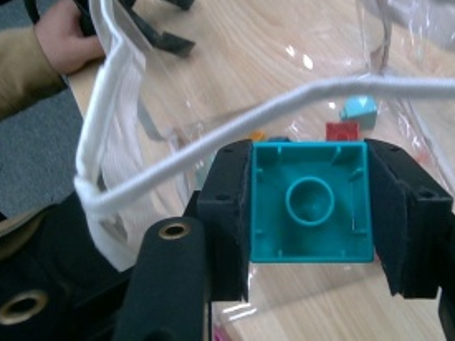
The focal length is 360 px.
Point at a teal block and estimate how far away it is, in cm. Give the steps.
Pixel: (310, 196)
Edge pixels: (311, 143), (311, 260)
Size in the image = 260 - 143 = 117 px
Physical size ≈ 3.1 cm
Distance = focal length · physical size / size in the image = 360 · 3.1 / 117 = 9.5 cm
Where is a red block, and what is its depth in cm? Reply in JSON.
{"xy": [343, 131], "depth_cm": 33.4}
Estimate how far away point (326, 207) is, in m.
0.095
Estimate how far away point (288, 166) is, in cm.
9.9
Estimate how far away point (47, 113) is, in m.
1.215
